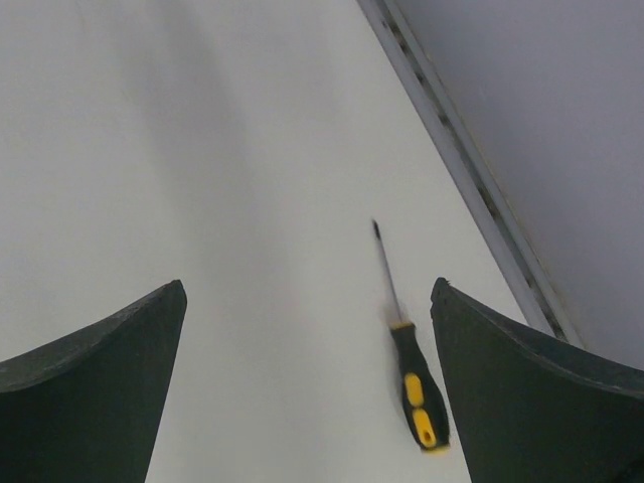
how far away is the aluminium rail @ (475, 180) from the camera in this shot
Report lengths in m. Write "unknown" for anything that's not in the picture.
0.379 m.
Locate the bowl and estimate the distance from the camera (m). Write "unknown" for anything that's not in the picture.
unknown
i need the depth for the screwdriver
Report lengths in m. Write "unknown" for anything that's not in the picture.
0.276 m.
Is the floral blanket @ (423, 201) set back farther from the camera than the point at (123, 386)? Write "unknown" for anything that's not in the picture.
unknown
